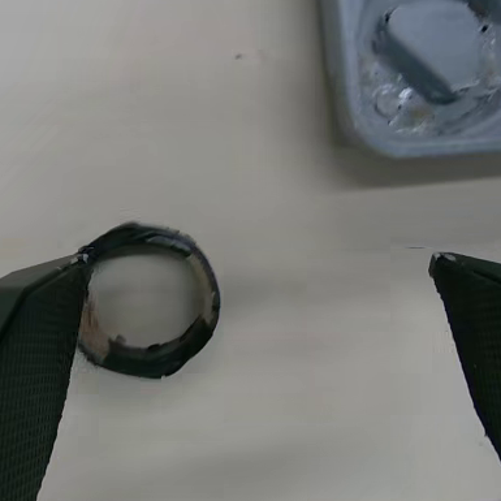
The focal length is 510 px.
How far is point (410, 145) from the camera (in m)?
0.129
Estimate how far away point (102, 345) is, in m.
0.141
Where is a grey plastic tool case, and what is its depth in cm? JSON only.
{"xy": [482, 33], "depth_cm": 14.1}
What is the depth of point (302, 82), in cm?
14.9
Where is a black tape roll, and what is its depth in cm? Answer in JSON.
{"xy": [159, 361], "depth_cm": 14.0}
